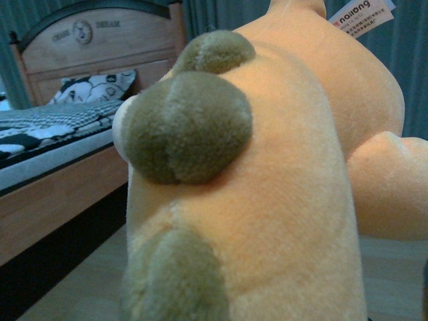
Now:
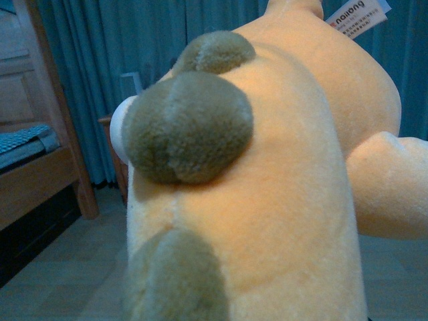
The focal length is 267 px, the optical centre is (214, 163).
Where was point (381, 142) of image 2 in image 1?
[383, 143]
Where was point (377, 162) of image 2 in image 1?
[378, 164]
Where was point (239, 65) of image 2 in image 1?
[238, 65]
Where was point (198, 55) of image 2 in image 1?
[197, 55]
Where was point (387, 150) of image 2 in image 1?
[389, 151]
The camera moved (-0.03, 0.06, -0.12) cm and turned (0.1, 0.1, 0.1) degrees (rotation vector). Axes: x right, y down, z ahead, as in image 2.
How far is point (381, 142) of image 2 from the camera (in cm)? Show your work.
Match in image 1: (383, 143)
Lens distortion: small
With the camera's turn undone = (383, 143) rotated by (-0.1, -0.1, -0.1) degrees = (382, 143)
Disparity in x = 382 - 381 = 1 px, too small to triangulate
Estimated depth ~ 11.6 cm
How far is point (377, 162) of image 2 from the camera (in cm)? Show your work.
Match in image 1: (378, 164)
Lens distortion: small
With the camera's turn undone = (378, 164) rotated by (-0.1, -0.1, -0.1) degrees = (377, 164)
Disparity in y = 164 - 162 = 2 px, too small to triangulate
Estimated depth ~ 11.3 cm
